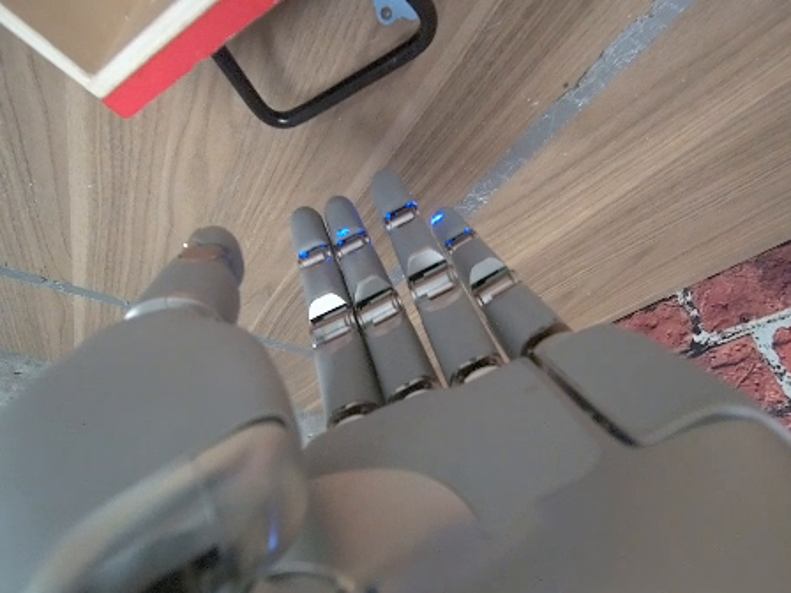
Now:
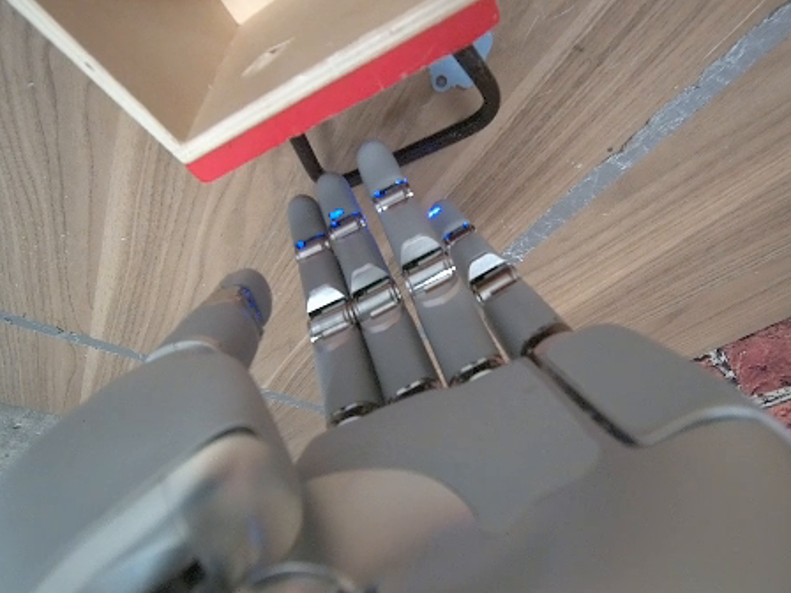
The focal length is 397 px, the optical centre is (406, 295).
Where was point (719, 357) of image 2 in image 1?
[685, 297]
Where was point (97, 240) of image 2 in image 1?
[65, 188]
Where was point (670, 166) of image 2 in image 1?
[627, 102]
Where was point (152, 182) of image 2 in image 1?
[109, 127]
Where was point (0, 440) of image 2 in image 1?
[3, 385]
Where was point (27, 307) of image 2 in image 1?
[7, 257]
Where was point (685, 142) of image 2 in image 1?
[642, 75]
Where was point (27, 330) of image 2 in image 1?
[12, 280]
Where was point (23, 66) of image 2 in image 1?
out of view
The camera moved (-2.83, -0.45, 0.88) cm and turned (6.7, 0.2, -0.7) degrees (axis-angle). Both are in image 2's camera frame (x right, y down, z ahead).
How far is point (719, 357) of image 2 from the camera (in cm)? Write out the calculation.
Same point in image 1: (685, 297)
Lens distortion: small
With the camera's turn undone = (685, 297) rotated by (-6.7, -0.2, 0.7) degrees = (685, 347)
Disparity in x = 685 - 719 = -34 px
Pixels from centre = 685 - 406 = 279 px
Depth = (focal length × move right - pixels from centre × move ahead) / disparity = (397 × (-2.83) - 279 × 0.88) / (-34) = (-1123.51 - 245.52) / (-34) = -1369.03 / (-34) = 40.3 cm
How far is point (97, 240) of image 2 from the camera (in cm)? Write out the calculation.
Same point in image 1: (65, 188)
Lens distortion: small, but non-square pixels can throw off triangulation
Estimated depth ≈ 31.1 cm
